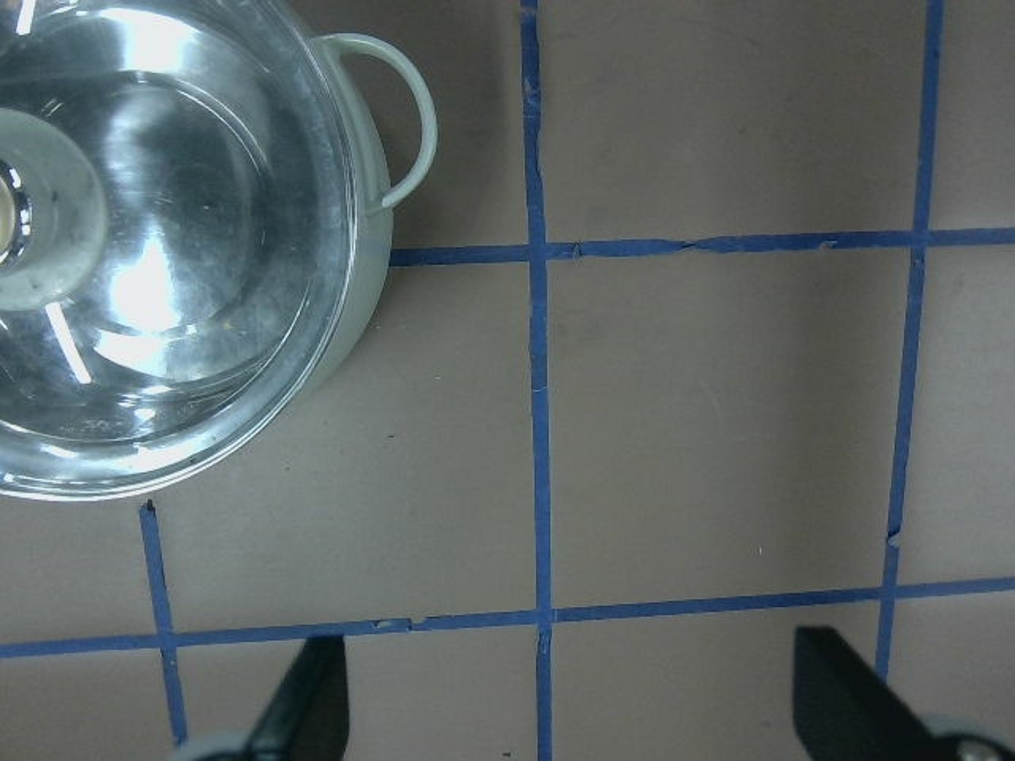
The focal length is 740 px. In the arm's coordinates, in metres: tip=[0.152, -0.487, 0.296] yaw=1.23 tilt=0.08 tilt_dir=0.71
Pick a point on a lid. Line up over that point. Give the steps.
Lid: at (178, 181)
Spot straight below the gripper: (499, 403)
Error right in the image ≈ -0.162 m
Error up in the image ≈ 0.130 m
Image right, in the arm's axes = (cos(yaw), sin(yaw)) = (cos(1.23), sin(1.23)) = (0.334, 0.942)
Image up, in the arm's axes = (-sin(yaw), cos(yaw)) = (-0.942, 0.334)
Move = error right * image right + error up * image up = -0.162 * (0.334, 0.942) + 0.130 * (-0.942, 0.334) = (-0.177, -0.109) m
Target = tip + move = (0.152, -0.487) + (-0.177, -0.109) = (-0.025, -0.596) m
Distance to move = sqrt((-0.177)^2 + (-0.109)^2) = 0.208 m
Lined up already (within 0.02 m)? 0.208 >= 0.02, so no
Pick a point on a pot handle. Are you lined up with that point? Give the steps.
Pot handle: at (343, 43)
Spot straight below the gripper: (499, 403)
Error right in the image ≈ -0.066 m
Error up in the image ≈ 0.176 m
Image right, in the arm's axes = (cos(yaw), sin(yaw)) = (cos(1.23), sin(1.23)) = (0.334, 0.942)
Image up, in the arm's axes = (-sin(yaw), cos(yaw)) = (-0.942, 0.334)
Move = error right * image right + error up * image up = -0.066 * (0.334, 0.942) + 0.176 * (-0.942, 0.334) = (-0.188, -0.003) m
Target = tip + move = (0.152, -0.487) + (-0.188, -0.003) = (-0.036, -0.490) m
Distance to move = sqrt((-0.188)^2 + (-0.003)^2) = 0.188 m
Lined up (within 0.02 m)? 0.188 >= 0.02, so no
